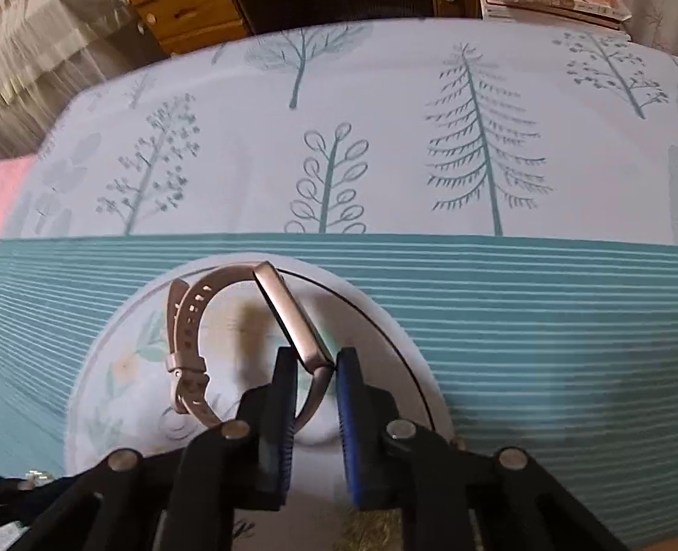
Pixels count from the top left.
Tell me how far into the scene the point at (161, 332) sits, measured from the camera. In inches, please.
6.6 inches.
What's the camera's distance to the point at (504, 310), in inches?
5.4 inches.
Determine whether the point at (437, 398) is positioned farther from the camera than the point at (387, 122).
No.
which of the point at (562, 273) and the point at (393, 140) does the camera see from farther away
The point at (393, 140).
